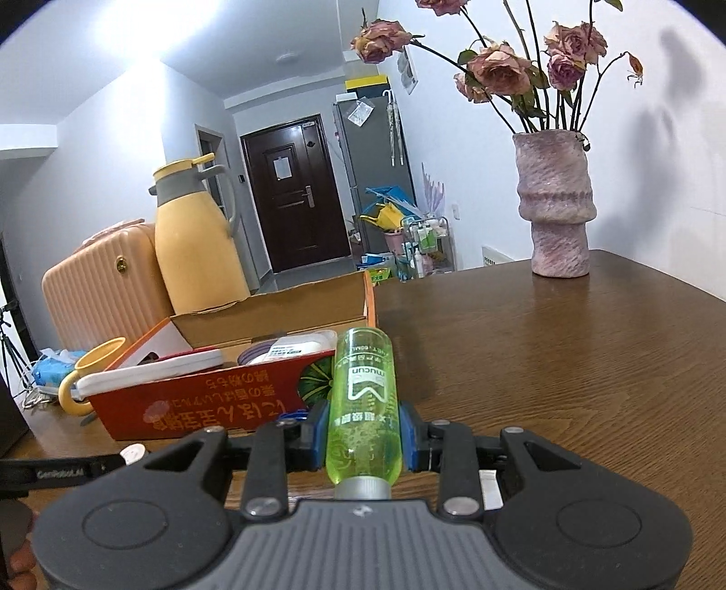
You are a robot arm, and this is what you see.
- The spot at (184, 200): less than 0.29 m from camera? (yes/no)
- no
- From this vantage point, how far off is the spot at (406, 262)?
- about 2.35 m
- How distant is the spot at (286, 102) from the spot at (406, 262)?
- about 3.22 m
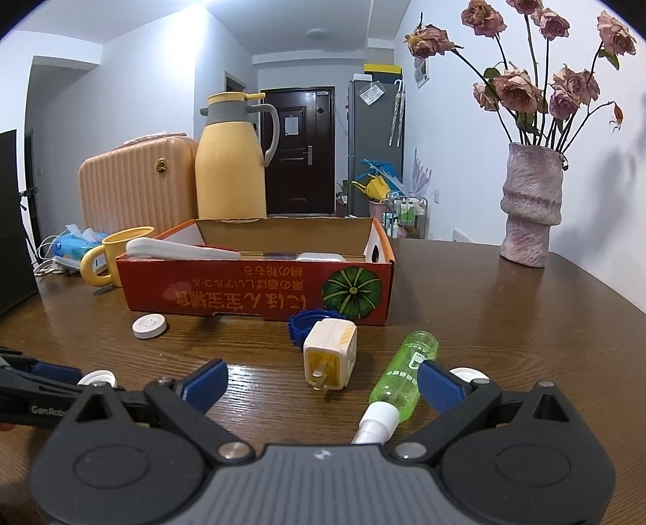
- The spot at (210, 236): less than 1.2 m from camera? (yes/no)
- yes
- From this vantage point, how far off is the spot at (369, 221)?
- about 0.48 m
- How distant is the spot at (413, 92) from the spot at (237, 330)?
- about 2.65 m
